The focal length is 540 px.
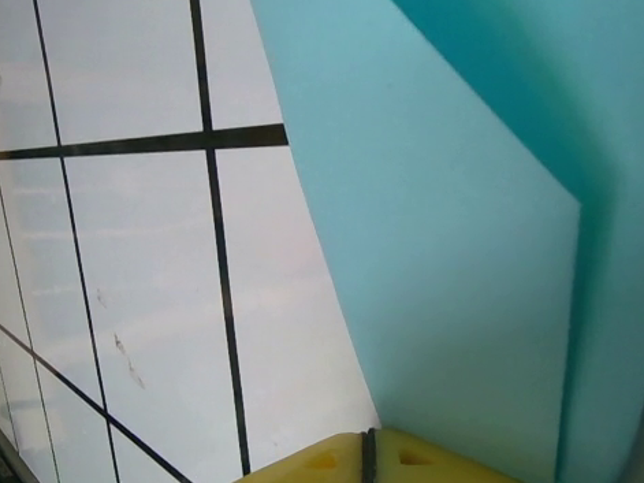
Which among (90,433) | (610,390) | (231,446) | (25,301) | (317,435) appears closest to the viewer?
(610,390)

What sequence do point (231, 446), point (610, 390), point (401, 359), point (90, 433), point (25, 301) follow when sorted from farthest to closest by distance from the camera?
point (25, 301), point (90, 433), point (231, 446), point (401, 359), point (610, 390)

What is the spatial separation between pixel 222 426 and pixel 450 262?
0.294 feet

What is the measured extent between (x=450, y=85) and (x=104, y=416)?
0.198m

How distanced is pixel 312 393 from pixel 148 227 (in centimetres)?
7.1

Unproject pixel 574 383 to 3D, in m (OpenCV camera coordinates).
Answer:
(0.032, 0.018, 0.064)

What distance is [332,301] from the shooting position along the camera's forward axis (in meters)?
0.097

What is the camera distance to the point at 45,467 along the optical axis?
320mm

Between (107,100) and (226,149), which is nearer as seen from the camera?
(226,149)

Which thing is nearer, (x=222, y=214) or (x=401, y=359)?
(x=401, y=359)

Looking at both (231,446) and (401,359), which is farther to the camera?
(231,446)

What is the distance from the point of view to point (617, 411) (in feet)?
0.201

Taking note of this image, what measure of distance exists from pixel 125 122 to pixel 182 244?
0.130ft

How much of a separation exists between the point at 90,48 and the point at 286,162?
9.1cm

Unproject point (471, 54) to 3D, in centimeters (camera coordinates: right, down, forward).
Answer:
(1.8, -2.3, 6.6)

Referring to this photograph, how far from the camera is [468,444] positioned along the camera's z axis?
0.078m

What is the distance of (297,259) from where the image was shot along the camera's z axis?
0.103 metres

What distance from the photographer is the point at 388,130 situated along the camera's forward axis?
77 millimetres

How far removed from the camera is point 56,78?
0.601ft

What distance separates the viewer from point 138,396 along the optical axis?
18.1 cm

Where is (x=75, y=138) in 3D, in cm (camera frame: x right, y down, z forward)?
(-7.9, -3.3, 18.0)

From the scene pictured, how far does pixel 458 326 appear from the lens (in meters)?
0.075

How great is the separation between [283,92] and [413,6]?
0.089 feet
